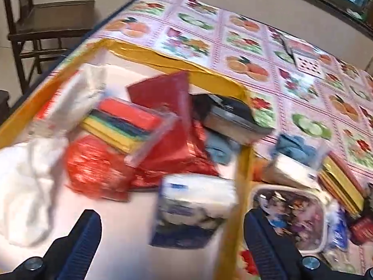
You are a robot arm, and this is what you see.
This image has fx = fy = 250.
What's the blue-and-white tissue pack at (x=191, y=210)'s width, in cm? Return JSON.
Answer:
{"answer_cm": 5}
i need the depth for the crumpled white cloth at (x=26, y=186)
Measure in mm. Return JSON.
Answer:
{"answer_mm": 175}
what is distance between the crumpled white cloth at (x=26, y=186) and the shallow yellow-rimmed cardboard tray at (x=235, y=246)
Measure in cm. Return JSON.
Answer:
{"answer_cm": 17}
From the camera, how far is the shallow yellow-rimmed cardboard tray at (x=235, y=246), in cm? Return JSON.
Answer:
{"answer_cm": 19}
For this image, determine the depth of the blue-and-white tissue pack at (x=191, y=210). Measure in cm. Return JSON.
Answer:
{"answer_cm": 16}
